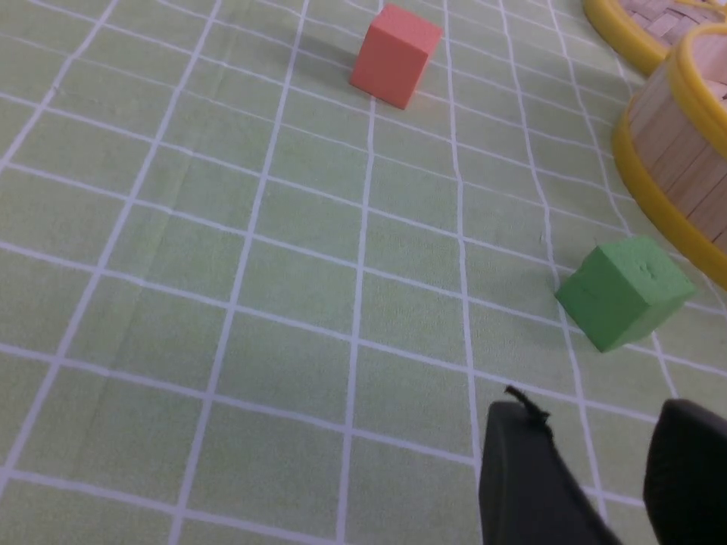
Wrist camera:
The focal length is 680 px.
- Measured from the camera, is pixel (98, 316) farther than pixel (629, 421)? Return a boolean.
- false
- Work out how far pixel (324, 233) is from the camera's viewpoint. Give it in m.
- 0.294 metres
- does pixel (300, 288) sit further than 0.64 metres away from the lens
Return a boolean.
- false
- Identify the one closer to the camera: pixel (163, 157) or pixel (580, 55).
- pixel (163, 157)
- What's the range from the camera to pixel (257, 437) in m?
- 0.217 metres
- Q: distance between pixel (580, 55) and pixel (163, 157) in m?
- 0.359 metres
